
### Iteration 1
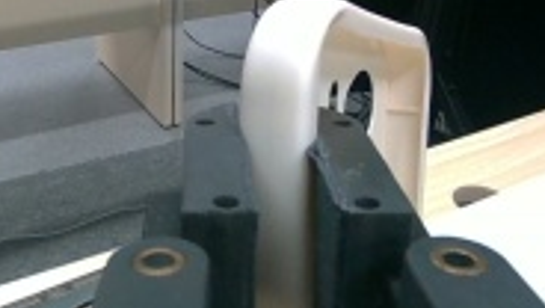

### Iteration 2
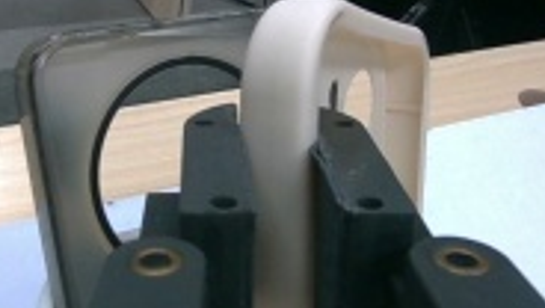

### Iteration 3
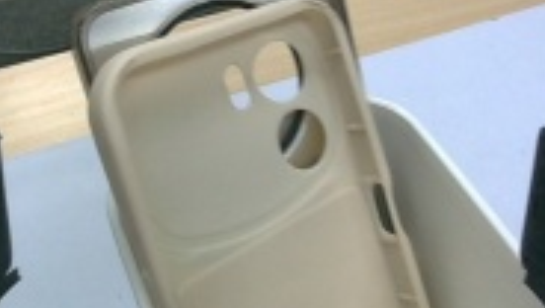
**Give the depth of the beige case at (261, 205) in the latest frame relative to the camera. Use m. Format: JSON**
{"value_m": 0.18}

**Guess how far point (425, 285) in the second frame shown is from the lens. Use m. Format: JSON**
{"value_m": 0.07}

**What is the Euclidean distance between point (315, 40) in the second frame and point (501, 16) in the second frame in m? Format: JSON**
{"value_m": 1.46}

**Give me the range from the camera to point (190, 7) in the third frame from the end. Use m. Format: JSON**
{"value_m": 1.71}

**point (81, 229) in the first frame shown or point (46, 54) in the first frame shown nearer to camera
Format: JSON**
{"value": "point (81, 229) in the first frame shown"}

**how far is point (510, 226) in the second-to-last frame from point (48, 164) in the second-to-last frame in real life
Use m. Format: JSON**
{"value_m": 0.28}

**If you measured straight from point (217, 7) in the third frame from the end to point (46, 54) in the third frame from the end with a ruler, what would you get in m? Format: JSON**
{"value_m": 0.84}

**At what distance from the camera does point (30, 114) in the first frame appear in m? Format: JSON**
{"value_m": 1.89}

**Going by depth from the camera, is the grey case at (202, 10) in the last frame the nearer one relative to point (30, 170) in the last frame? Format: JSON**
{"value": true}

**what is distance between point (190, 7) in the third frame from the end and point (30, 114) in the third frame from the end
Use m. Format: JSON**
{"value_m": 0.61}

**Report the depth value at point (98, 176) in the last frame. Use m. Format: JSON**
{"value_m": 0.31}

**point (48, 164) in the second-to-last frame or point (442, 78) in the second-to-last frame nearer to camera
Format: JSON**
{"value": "point (48, 164) in the second-to-last frame"}

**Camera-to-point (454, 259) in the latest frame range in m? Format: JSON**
{"value_m": 0.19}

